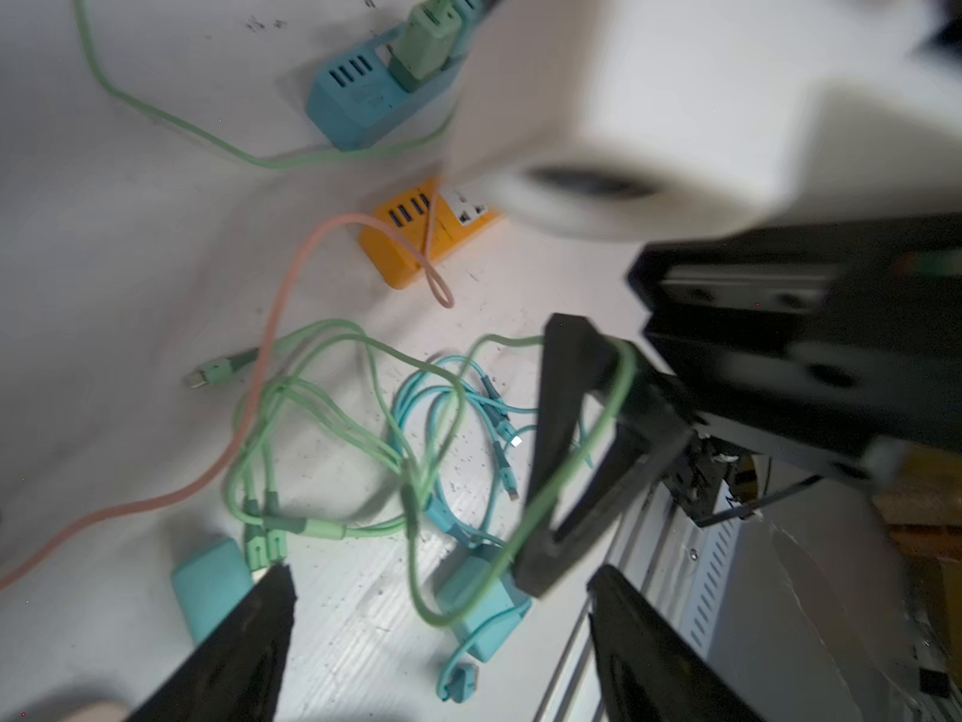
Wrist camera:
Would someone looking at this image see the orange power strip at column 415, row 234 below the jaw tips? no
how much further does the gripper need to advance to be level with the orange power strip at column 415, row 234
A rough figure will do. 22 centimeters
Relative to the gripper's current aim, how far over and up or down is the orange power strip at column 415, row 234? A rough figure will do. left 2 centimeters, then up 3 centimeters
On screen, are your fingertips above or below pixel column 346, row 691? above
